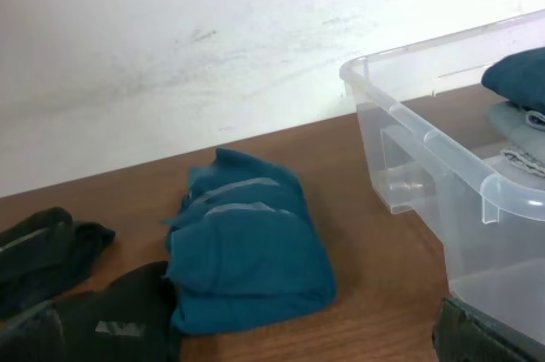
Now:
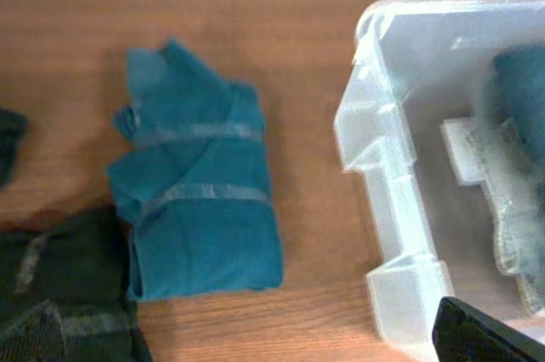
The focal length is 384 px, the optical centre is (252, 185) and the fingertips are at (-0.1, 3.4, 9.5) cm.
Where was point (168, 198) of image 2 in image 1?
[206, 215]
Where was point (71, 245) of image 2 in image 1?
[124, 285]
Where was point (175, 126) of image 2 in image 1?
[219, 187]
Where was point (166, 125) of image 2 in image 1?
[212, 188]
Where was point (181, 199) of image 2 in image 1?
[217, 212]
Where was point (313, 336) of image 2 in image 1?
out of view
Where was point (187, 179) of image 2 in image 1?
[224, 203]
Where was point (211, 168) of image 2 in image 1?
[246, 198]
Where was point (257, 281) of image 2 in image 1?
[304, 284]
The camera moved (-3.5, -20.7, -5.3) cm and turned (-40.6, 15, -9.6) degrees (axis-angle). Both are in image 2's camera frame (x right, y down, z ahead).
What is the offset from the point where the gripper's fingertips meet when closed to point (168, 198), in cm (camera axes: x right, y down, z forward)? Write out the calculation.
Match in image 1: (206, 215)
Lens distortion: small
Corrected for the turn = (206, 215) rotated by (40.6, -15, 9.6) degrees = (90, -131)
Shift in y = -131 − 198 = -329 px
Pixels from centre = -131 − 185 = -316 px
Depth = (focal length × move down − pixels from centre × move ahead) ÷ shift = (384 × (-20.7) − (-316) × (-5.3)) ÷ (-329) = (-7948.8 − 1674.8) ÷ (-329) = -9623.6 ÷ (-329) = 29.3 cm
Right of the camera = (x − centre x) × depth ÷ focal length = (168 − 252) × 29.3 ÷ 384 = -6.4 cm
Down from the camera = (y − centre y) × depth ÷ focal length = (198 − 185) × 29.3 ÷ 384 = 1.0 cm
From the fingertips = (right, down, depth) − fingertips = (-6.4, 1.0, 29.3) − (-0.1, 3.4, 9.5) = (-6.3, -2.4, 19.8) cm
Between the fingers? no
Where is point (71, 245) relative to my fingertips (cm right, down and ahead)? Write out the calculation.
Match in image 1: (124, 285)
Lens distortion: small
Corrected for the turn = (124, 285) rotated by (40.6, -15, 9.6) degrees = (-20, -51)
Shift in y = -51 − 245 = -296 px
Pixels from centre = -51 − 185 = -236 px
Depth = (focal length × move down − pixels from centre × move ahead) ÷ shift = (384 × (-20.7) − (-236) × (-5.3)) ÷ (-296) = (-7948.8 − 1250.8) ÷ (-296) = -9199.6 ÷ (-296) = 31.1 cm
Right of the camera = (x − centre x) × depth ÷ focal length = (71 − 252) × 31.1 ÷ 384 = -14.7 cm
Down from the camera = (y − centre y) × depth ÷ focal length = (245 − 185) × 31.1 ÷ 384 = 4.9 cm
From the fingertips = (right, down, depth) − fingertips = (-14.7, 4.9, 31.1) − (-0.1, 3.4, 9.5) = (-14.6, 1.5, 21.6) cm
Between the fingers? no
